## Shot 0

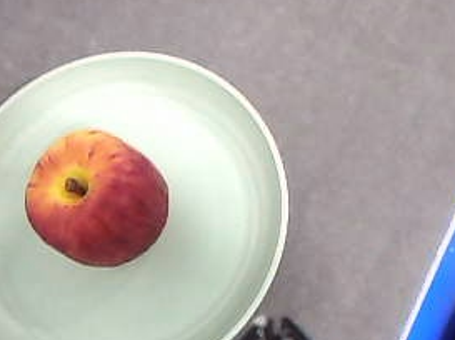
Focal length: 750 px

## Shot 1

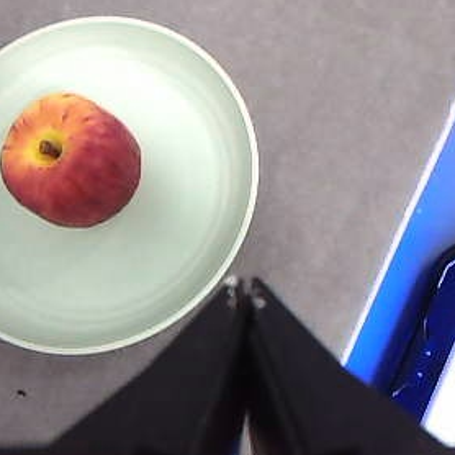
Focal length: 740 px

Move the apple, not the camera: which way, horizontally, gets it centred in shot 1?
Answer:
Right
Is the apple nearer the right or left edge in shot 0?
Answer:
Left
